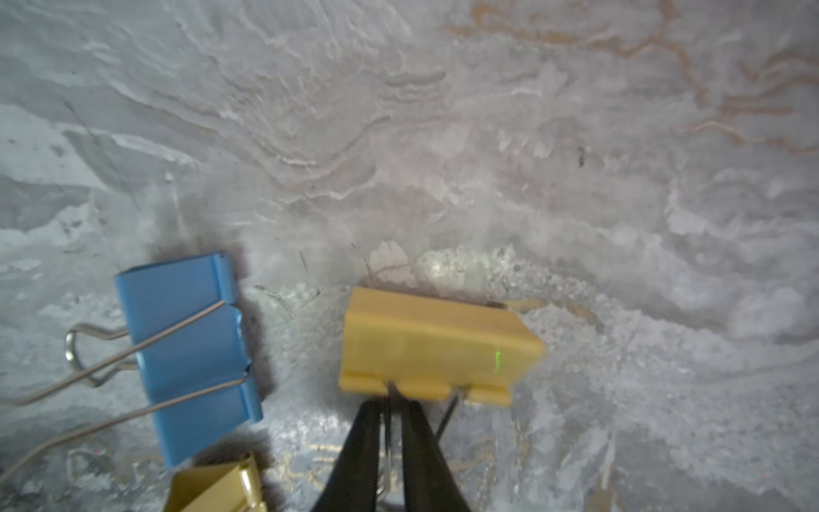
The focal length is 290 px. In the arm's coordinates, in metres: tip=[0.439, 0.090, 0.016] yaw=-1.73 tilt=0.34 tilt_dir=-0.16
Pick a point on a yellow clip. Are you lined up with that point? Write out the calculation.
Yellow clip: at (433, 345)
Where the gripper would land: (394, 408)
Offset right in the image ≈ 0.009 m
Offset up in the image ≈ 0.030 m
Image right, in the arm's axes = (cos(yaw), sin(yaw)) = (cos(-1.73), sin(-1.73)) = (-0.159, -0.987)
Image up, in the arm's axes = (-sin(yaw), cos(yaw)) = (0.987, -0.159)
Move = offset right * image right + offset up * image up = 0.009 * (-0.159, -0.987) + 0.030 * (0.987, -0.159) = (0.028, -0.014) m
Goal = tip + move = (0.439, 0.090) + (0.028, -0.014) = (0.467, 0.076) m
Distance to move = sqrt(0.028^2 + (-0.014)^2) = 0.031 m
Lined up (within 0.02 m)? 0.031 >= 0.02, so no
